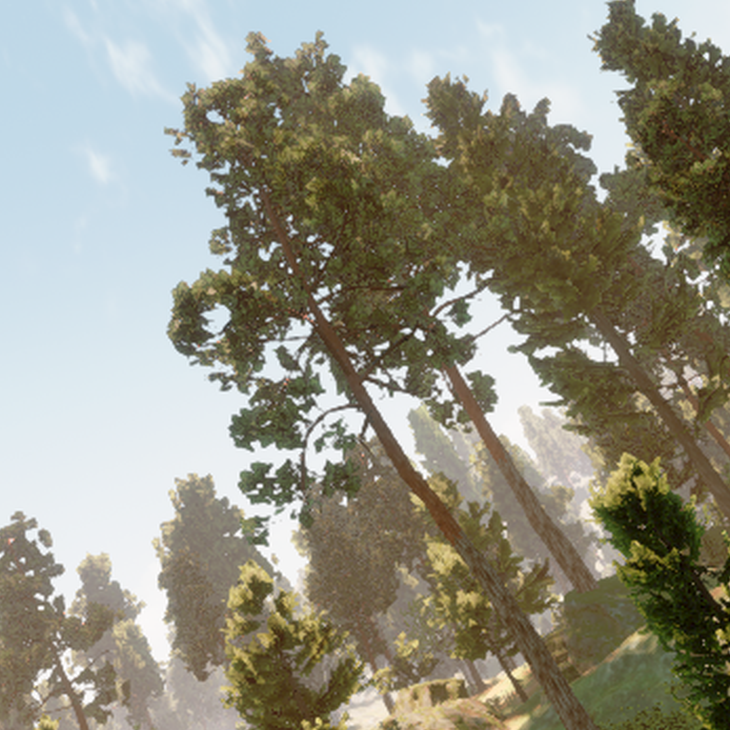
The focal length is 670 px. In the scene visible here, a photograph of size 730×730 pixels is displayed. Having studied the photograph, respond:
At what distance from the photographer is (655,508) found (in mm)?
13717

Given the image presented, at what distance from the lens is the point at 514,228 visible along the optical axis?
5506cm

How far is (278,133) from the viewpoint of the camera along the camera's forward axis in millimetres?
43559

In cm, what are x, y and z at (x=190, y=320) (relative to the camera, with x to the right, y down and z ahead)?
(-979, -262, 3901)

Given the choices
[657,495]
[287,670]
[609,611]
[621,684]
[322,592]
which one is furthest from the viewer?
[322,592]

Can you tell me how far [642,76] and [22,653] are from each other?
76.1 metres

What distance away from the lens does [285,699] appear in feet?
135

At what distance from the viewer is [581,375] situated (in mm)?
54563

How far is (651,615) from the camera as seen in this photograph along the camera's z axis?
1333cm

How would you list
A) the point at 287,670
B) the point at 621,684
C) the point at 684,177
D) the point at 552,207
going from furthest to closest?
the point at 552,207, the point at 287,670, the point at 621,684, the point at 684,177

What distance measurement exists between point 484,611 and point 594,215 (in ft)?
116

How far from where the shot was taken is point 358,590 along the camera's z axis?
75.8m

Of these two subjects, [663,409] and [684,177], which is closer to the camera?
[684,177]

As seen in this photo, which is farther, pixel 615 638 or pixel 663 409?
pixel 663 409

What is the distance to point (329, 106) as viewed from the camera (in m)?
58.2

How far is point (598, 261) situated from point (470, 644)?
2952cm

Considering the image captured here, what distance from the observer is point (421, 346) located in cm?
4341

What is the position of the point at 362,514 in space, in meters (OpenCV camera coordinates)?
(-0.04, 17.10, 78.96)

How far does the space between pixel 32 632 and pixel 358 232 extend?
56570 mm

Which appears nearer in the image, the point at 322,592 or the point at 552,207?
the point at 552,207

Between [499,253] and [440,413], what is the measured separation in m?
15.3

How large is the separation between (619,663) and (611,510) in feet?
94.6

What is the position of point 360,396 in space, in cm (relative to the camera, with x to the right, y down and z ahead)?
(-15, 171, 3900)
